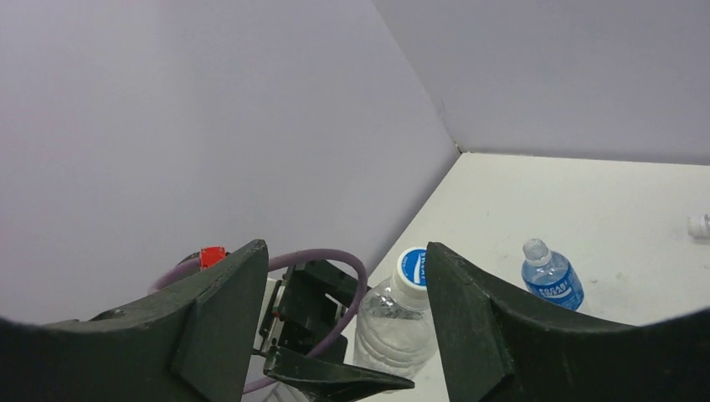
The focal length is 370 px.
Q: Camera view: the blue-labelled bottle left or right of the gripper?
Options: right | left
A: right
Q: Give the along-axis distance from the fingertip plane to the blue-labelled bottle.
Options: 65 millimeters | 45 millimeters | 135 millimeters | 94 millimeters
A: 135 millimeters
